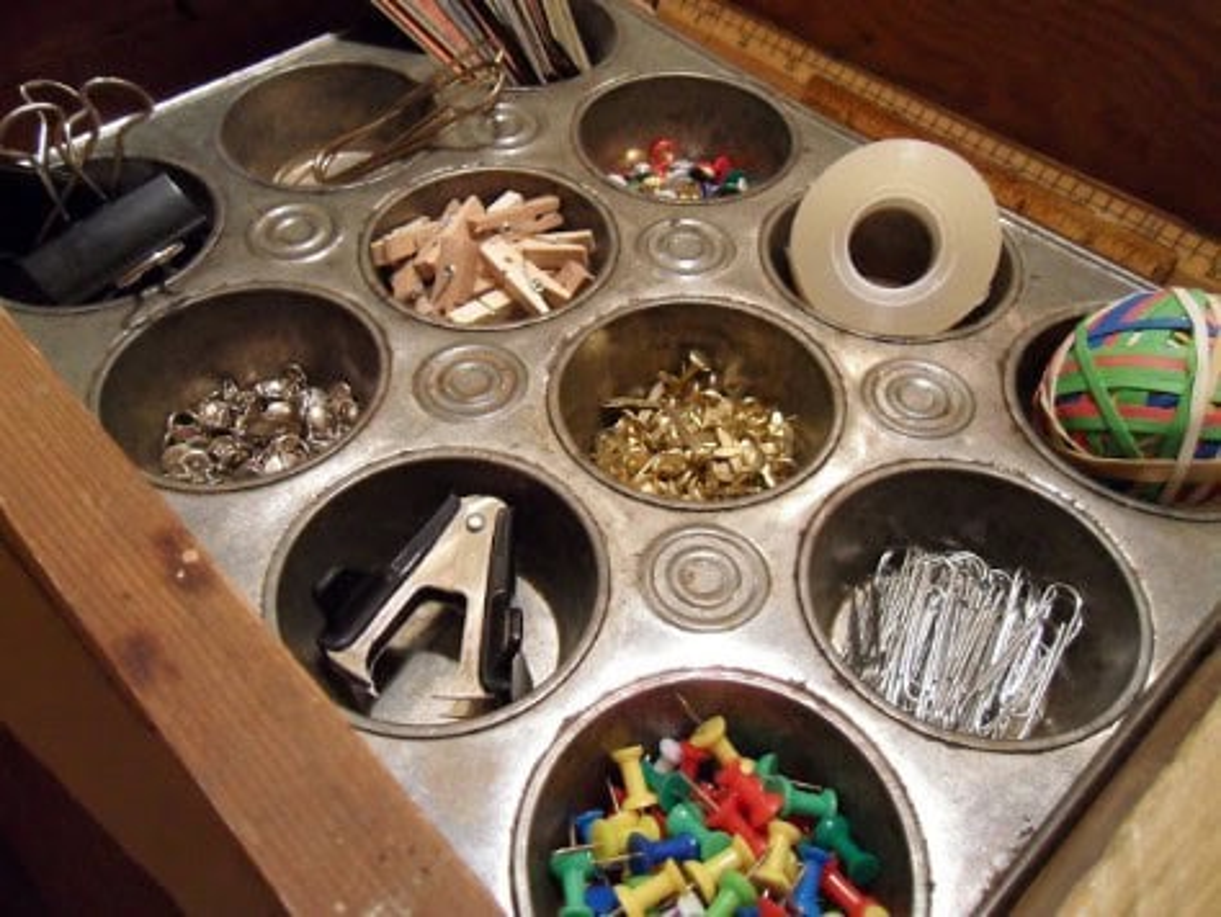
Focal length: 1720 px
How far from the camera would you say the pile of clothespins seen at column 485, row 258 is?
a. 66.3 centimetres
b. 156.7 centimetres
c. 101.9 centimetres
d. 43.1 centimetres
d. 43.1 centimetres
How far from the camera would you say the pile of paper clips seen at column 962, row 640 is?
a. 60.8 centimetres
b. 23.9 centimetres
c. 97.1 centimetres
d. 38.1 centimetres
d. 38.1 centimetres
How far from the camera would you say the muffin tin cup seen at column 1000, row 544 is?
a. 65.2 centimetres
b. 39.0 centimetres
b. 39.0 centimetres
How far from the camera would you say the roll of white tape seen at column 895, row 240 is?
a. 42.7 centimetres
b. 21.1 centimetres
a. 42.7 centimetres
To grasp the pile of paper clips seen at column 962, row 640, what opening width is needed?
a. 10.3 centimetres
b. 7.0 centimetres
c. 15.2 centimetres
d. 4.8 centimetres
d. 4.8 centimetres
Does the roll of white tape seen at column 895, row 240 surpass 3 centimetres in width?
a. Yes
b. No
a. Yes
